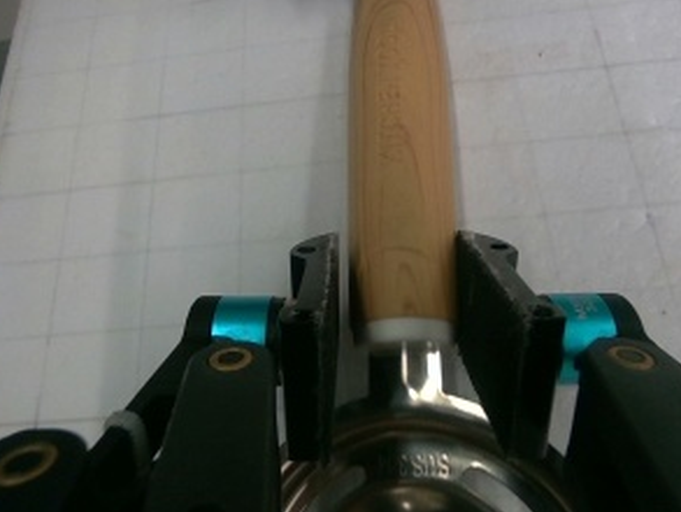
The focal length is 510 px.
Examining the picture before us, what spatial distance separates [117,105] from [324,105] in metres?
0.060

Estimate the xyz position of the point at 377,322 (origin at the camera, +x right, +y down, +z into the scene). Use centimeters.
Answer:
(0.6, 1.2, 8.8)

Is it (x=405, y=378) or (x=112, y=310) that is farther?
(x=112, y=310)

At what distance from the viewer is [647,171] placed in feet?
0.386

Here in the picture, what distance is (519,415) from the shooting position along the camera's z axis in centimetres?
7.2

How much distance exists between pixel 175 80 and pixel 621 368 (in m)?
0.132

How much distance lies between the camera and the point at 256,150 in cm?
13.3

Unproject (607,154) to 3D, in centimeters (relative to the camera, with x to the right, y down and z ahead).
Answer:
(6.4, -2.4, 12.0)

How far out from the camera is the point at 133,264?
125mm

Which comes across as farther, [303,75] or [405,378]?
[303,75]

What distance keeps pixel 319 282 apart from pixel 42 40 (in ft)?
0.452

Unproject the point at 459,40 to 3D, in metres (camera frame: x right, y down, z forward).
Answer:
(0.032, -0.059, 0.137)

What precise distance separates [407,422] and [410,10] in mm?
79

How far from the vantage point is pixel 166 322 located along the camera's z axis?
11.9 cm

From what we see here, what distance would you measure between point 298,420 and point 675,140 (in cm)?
11.1

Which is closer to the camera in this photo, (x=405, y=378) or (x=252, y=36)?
(x=405, y=378)

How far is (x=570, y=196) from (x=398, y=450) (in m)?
0.073

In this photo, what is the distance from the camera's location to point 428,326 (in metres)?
0.088

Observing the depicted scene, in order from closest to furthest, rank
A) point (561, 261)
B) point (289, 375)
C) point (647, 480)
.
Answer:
point (647, 480) → point (289, 375) → point (561, 261)

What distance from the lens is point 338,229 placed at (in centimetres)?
12.0

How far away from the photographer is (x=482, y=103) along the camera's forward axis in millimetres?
129

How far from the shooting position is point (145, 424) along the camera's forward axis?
6.7 cm

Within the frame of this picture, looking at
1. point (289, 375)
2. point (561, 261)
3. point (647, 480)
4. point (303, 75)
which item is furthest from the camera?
point (303, 75)
